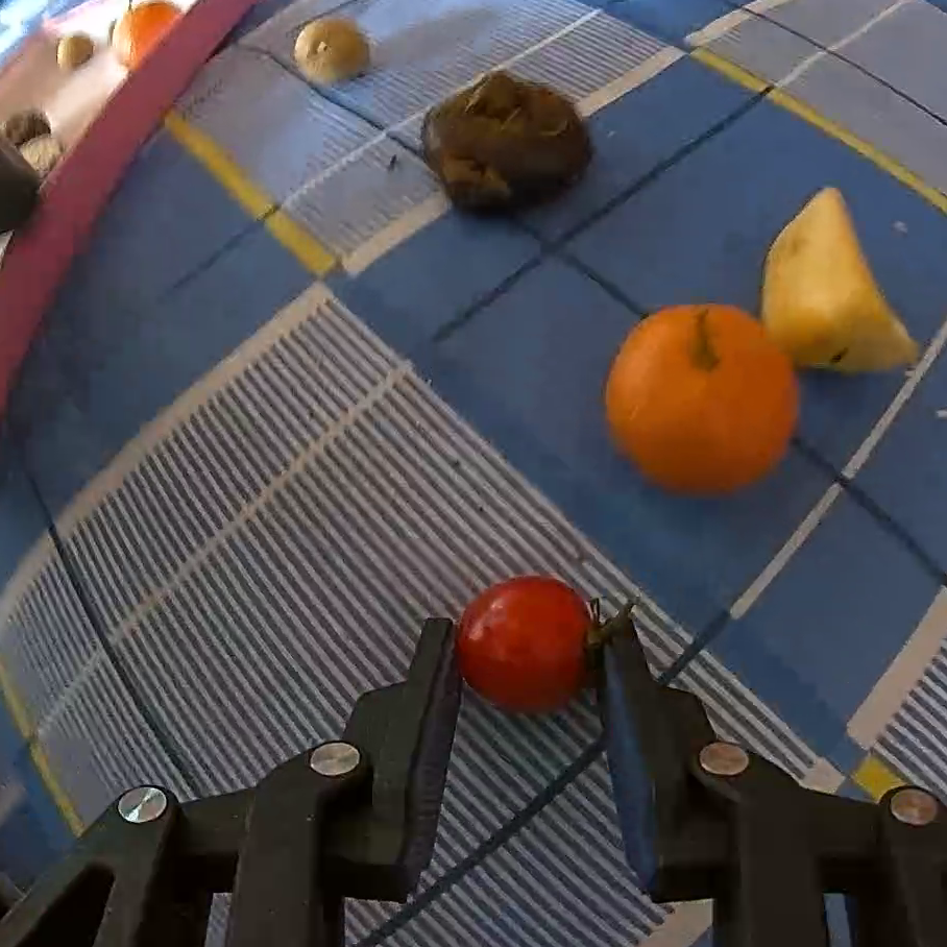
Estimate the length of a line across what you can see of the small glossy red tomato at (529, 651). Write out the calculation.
True size ≈ 2.6 cm
Edge pixels: (526, 714), (533, 575)
Apparent size = √((533 − 526)² + (714 − 575)²) = 139 px
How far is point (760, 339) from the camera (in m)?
0.118
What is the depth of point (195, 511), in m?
0.144
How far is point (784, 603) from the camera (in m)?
0.128
